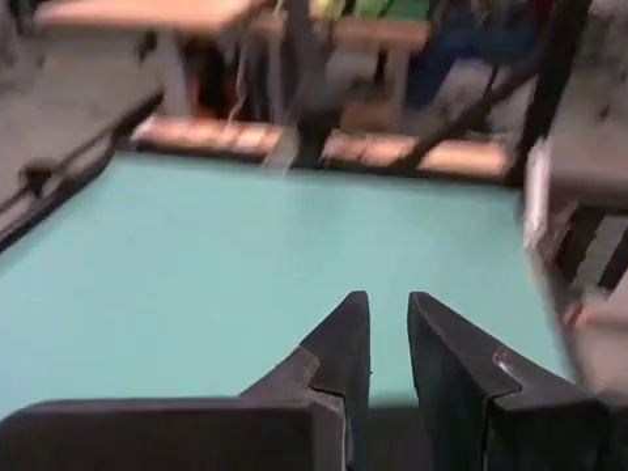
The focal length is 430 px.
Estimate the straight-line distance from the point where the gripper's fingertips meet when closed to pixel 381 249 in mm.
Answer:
538

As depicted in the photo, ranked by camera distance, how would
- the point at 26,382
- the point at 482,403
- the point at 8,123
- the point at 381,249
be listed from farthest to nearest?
the point at 8,123 > the point at 381,249 > the point at 26,382 > the point at 482,403

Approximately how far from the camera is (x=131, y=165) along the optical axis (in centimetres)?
85.7

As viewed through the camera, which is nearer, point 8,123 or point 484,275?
point 484,275

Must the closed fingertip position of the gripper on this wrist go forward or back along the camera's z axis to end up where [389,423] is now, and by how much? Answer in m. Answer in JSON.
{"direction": "forward", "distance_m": 0.304}

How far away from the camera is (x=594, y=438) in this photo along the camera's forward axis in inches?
1.38

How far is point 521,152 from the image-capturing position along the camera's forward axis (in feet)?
2.33

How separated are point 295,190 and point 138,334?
1.234 feet

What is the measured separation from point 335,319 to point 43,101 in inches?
156.08

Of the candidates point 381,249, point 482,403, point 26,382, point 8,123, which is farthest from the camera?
point 8,123

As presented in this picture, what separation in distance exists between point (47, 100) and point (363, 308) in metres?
3.98

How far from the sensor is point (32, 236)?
2.188 feet

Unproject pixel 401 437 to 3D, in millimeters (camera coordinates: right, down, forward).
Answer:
(84, 195, 399)

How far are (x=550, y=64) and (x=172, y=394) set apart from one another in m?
0.67

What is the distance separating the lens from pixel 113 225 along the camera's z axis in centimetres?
69.0

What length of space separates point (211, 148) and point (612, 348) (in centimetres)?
159.2

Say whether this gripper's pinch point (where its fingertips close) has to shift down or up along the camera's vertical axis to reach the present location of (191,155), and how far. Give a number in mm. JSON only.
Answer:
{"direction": "up", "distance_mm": 180}

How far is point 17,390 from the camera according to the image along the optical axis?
0.45 meters

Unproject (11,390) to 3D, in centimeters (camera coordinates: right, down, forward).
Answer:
(-30.6, 15.8, 45.2)

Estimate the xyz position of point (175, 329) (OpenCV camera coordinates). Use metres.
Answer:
(-0.162, 0.111, 0.517)

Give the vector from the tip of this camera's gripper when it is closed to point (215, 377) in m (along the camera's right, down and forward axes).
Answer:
(-0.124, 0.132, 0.352)

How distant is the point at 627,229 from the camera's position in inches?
27.65

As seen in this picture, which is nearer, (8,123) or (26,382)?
(26,382)

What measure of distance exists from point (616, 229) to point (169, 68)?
1938 mm

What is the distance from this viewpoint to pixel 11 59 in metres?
3.73

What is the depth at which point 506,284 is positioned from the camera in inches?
22.47
